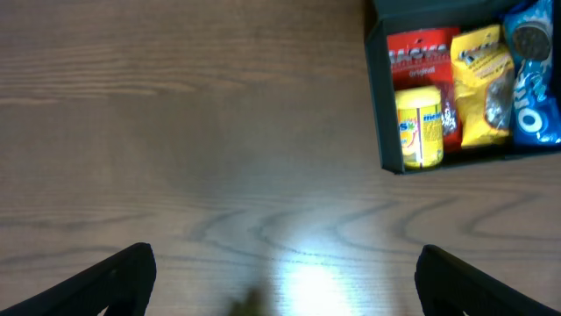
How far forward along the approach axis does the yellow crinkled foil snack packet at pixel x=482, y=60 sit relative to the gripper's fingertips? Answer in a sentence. The forward offset of the yellow crinkled foil snack packet from the gripper's fingertips along the approach axis is 0.293 meters.
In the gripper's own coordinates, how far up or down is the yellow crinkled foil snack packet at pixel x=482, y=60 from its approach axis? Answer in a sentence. In the tool frame, the vertical correction needed to align with the yellow crinkled foil snack packet at pixel x=482, y=60 is 0.028 meters up.
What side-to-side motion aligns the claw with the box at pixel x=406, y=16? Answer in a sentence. I need to move sideways to line up with the box, and the move is 0.141 meters to the right.
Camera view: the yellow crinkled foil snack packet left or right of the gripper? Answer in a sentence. The yellow crinkled foil snack packet is positioned to the gripper's right.
